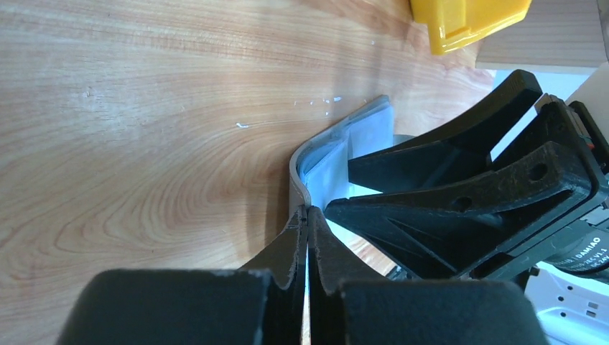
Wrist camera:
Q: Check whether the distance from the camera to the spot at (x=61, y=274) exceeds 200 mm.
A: No.
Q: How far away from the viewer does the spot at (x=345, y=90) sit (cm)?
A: Approx. 20.5 cm.
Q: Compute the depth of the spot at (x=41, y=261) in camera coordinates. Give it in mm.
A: Approx. 95 mm.
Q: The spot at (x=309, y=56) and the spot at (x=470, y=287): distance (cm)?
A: Approx. 15.7 cm.
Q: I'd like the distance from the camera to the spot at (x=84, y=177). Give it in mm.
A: Approx. 98 mm.
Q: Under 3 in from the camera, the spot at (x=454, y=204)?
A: No.
